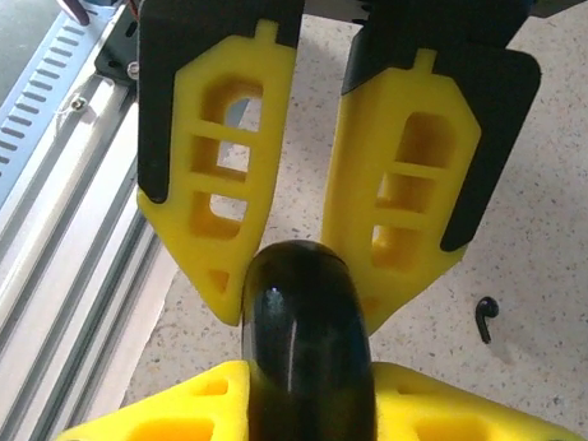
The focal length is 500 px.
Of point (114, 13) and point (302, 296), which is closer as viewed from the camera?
point (302, 296)

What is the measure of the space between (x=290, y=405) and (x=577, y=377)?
1.153ft

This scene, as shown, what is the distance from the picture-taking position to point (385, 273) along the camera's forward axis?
0.10 meters

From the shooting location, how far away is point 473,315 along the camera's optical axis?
1.177 ft

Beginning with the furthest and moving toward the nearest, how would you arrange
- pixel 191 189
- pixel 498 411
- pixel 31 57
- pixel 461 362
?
1. pixel 31 57
2. pixel 461 362
3. pixel 191 189
4. pixel 498 411

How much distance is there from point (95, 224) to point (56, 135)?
0.08m

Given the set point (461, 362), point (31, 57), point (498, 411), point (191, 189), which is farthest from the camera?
point (31, 57)

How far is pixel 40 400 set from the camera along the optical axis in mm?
316

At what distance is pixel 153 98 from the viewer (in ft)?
0.28

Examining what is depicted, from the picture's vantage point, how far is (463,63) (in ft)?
0.26

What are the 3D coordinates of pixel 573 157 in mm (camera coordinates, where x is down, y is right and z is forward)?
(-53, 232, 407)

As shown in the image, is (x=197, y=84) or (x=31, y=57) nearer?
(x=197, y=84)

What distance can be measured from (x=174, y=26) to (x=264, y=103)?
0.02 m

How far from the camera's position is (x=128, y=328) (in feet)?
1.10

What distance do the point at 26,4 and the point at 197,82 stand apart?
0.41 metres

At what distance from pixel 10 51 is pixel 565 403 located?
19.31 inches

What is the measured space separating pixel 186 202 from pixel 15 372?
29.3 cm

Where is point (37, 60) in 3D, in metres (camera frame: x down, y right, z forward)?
(-0.126, -0.201, 0.388)

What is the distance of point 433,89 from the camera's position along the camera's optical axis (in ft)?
0.27

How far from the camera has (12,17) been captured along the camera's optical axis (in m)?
0.40

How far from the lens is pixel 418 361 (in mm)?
346

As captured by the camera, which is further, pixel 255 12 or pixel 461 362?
pixel 461 362

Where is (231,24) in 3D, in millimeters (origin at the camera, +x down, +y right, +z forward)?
(-31, -10, 78)
